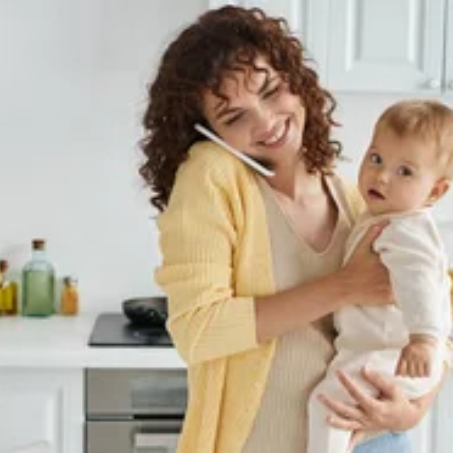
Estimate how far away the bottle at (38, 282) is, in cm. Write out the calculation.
Endpoints: (38, 238), (38, 317)
Real span ≈ 19.1 cm
Span in pixels = 317 − 238 = 79 px
Focal length ≈ 1390 px
Distance = focal length × real span / span in pixels = 1390 × 19.1 / 79 = 336.1 cm
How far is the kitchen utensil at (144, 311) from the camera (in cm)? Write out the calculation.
Endpoints: (122, 311), (168, 311)
Real span ≈ 10.6 cm
Span in pixels = 168 − 122 = 46 px
Distance = focal length × real span / span in pixels = 1390 × 10.6 / 46 = 320.3 cm
